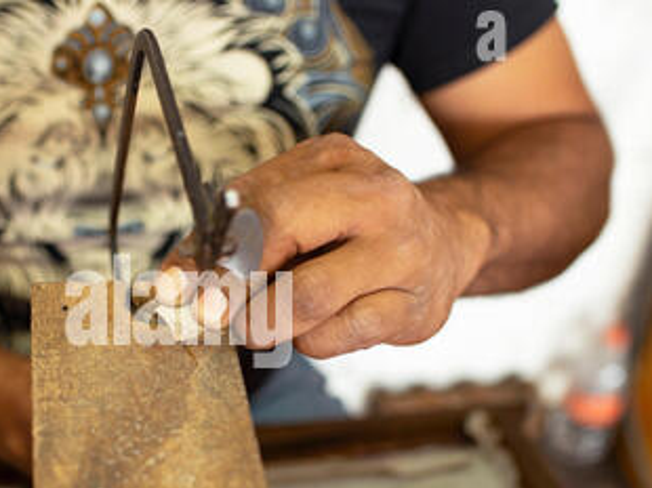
- the plastic bottle distance from lens: 1.58 metres
- depth diff the spot at pixel <503, 350> - the spot at pixel <438, 453>: 0.70 metres
- depth reading for the spot at pixel <617, 247>: 1.56 metres
- the plastic bottle at <592, 402> distance from the spot at pixel <617, 247>: 0.19 metres
- the spot at pixel <125, 22> depth: 0.88 metres
